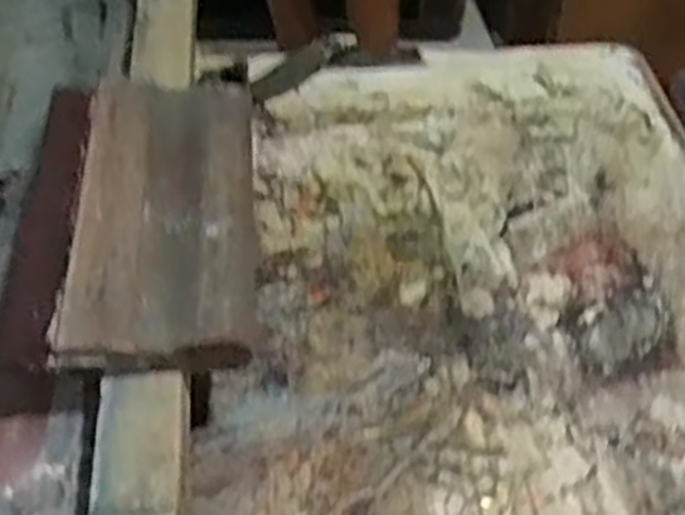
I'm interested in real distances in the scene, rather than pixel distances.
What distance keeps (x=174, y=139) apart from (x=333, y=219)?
12.9cm

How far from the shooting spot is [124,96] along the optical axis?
0.520 metres

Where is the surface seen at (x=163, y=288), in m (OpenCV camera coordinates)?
(-0.084, 0.015, 0.429)

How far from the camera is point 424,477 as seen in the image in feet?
1.531

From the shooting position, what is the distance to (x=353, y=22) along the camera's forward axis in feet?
4.958

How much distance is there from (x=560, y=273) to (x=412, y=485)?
17.7 cm

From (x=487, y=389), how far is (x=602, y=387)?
0.065 m

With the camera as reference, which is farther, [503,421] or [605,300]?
[605,300]

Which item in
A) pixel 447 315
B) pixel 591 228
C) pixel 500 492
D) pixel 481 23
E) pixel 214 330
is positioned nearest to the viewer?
pixel 214 330

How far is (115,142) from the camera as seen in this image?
1.596 ft

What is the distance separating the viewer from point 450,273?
0.561 meters

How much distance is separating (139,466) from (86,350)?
0.056m

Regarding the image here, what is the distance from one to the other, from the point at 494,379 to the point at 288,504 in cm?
13.5

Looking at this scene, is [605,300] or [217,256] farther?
[605,300]

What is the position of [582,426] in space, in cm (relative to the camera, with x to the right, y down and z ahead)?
(12.9, 9.1, 49.0)

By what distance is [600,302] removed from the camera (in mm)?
549

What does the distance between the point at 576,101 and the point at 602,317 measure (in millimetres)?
205

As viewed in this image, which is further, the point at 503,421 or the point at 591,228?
the point at 591,228

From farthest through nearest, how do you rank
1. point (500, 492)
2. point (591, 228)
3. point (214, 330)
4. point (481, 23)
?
point (481, 23) > point (591, 228) > point (500, 492) > point (214, 330)

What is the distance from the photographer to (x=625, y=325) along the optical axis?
0.537m

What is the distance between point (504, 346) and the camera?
52.3 centimetres

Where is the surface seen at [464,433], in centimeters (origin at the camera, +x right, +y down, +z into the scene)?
(6.4, 9.3, 48.4)

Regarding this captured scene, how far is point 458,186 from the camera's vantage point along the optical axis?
61.4cm
